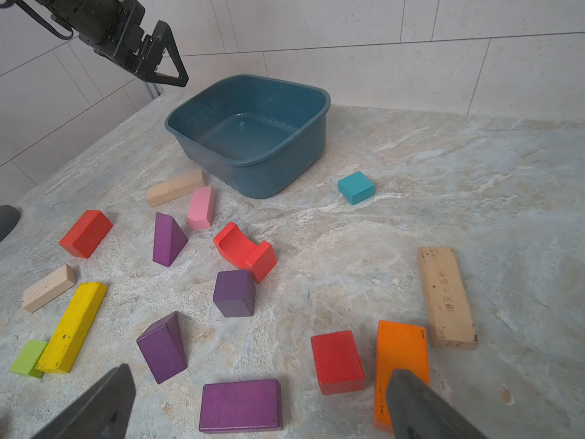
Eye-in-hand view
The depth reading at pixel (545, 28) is 31.5 cm.
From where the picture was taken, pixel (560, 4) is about 30.0 cm away.
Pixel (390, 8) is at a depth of 36.4 cm.
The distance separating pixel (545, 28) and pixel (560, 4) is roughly 1.9 cm.
